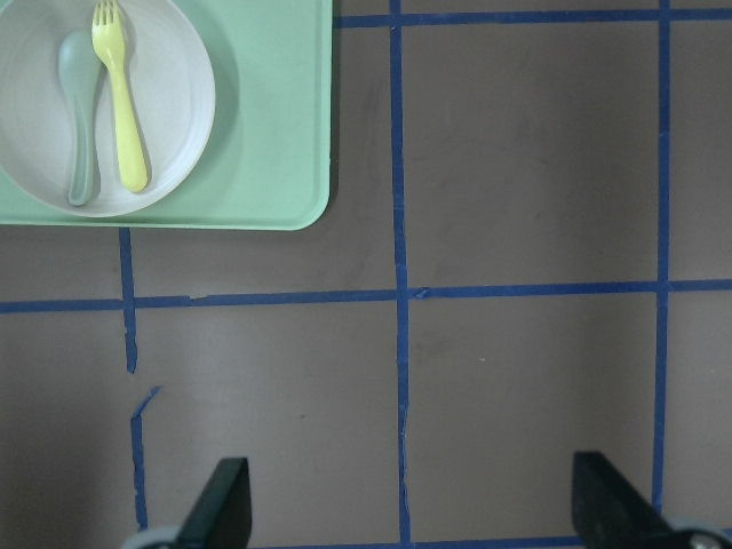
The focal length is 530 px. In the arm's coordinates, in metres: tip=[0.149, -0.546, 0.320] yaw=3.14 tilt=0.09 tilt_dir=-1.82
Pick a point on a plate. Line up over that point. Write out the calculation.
Plate: pixel (168, 63)
Going straight down, the gripper lands at: (377, 335)
Error right in the picture ≈ -0.173 m
Error up in the picture ≈ 0.241 m
Picture right, in the arm's axes = (cos(yaw), sin(yaw)) = (cos(3.14), sin(3.14)) = (-1.000, 0.002)
Picture up, in the arm's axes = (-sin(yaw), cos(yaw)) = (-0.002, -1.000)
Move = error right × picture right + error up × picture up = -0.173 × (-1.000, 0.002) + 0.241 × (-0.002, -1.000) = (0.173, -0.241) m
Target = tip + move = (0.149, -0.546) + (0.173, -0.241) = (0.322, -0.787) m
Length of the move = √(0.173² + (-0.241)²) = 0.297 m
Lined up already (within 0.02 m)? 0.297 ≥ 0.02, so no
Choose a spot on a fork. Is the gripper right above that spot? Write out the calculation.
Fork: pixel (108, 37)
Going straight down, the gripper lands at: (377, 335)
Error right in the picture ≈ -0.217 m
Error up in the picture ≈ 0.258 m
Picture right, in the arm's axes = (cos(yaw), sin(yaw)) = (cos(3.14), sin(3.14)) = (-1.000, 0.002)
Picture up, in the arm's axes = (-sin(yaw), cos(yaw)) = (-0.002, -1.000)
Move = error right × picture right + error up × picture up = -0.217 × (-1.000, 0.002) + 0.258 × (-0.002, -1.000) = (0.216, -0.258) m
Target = tip + move = (0.149, -0.546) + (0.216, -0.258) = (0.365, -0.804) m
Length of the move = √(0.216² + (-0.258)²) = 0.336 m
Lined up (within 0.02 m)? 0.336 ≥ 0.02, so no
